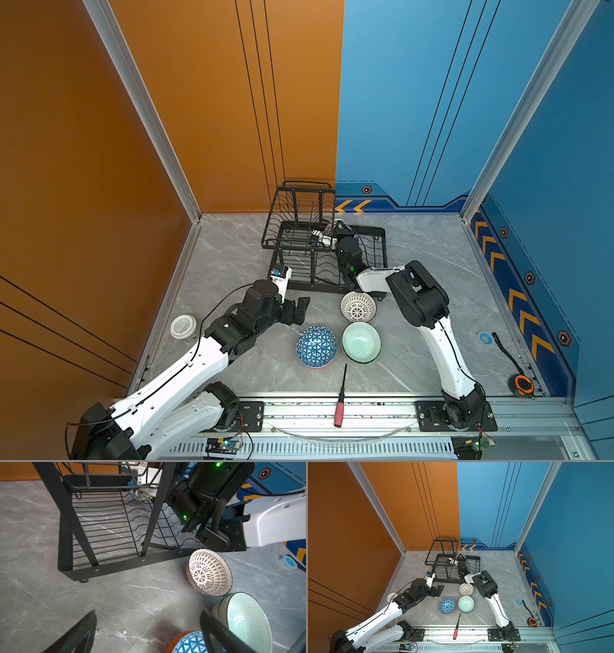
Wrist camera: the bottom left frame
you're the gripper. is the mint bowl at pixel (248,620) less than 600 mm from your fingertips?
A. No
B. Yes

B

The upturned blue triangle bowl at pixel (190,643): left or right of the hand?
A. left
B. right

B

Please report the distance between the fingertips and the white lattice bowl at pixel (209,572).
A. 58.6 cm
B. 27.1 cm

B

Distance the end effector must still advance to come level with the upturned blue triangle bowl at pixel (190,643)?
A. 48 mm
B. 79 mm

A

